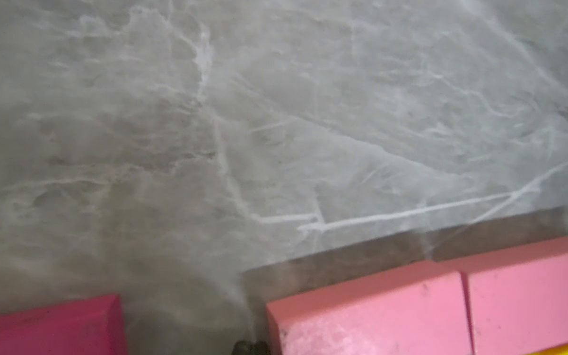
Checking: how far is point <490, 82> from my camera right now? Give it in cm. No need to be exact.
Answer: 13
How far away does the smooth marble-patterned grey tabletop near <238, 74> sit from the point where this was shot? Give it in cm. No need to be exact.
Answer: 10
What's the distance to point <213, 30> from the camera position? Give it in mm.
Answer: 99
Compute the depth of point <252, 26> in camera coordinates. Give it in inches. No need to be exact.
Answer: 4
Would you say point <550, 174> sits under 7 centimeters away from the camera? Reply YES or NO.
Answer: NO.
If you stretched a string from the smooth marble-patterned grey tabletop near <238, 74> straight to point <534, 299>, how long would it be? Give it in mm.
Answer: 119
